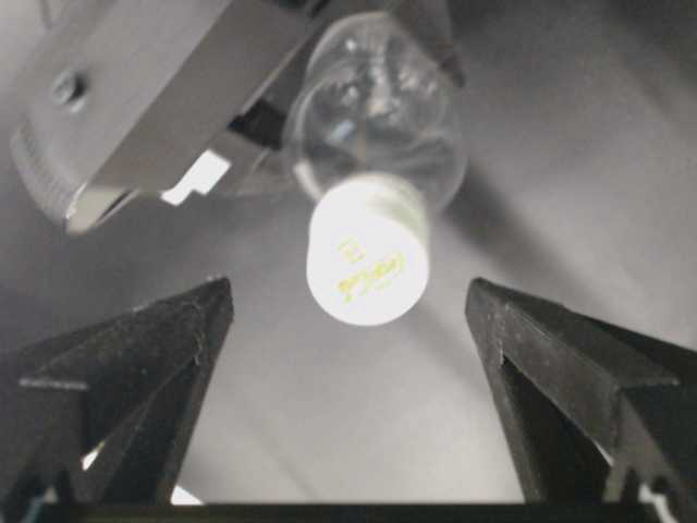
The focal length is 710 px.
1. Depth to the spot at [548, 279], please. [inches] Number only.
16.1
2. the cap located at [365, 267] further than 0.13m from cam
yes
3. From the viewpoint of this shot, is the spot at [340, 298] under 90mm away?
no
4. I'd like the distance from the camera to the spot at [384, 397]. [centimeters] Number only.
46.2
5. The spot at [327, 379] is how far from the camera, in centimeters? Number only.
45.7
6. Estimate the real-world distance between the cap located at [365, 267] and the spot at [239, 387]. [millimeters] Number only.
303
